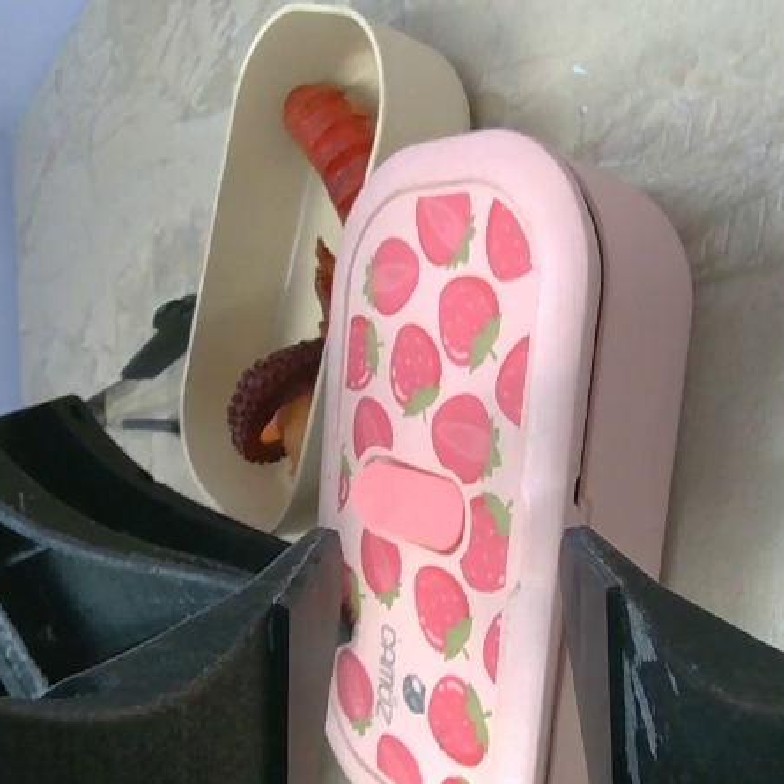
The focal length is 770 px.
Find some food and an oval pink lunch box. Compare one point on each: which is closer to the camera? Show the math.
Food: pixel (330, 127), depth ~ 26.9 cm
Oval pink lunch box: pixel (511, 333), depth ~ 17.3 cm
Compare the depths: 17.3 < 26.9
Closer: oval pink lunch box
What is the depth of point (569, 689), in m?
0.176
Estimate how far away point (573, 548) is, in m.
0.138
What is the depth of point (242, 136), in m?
0.297
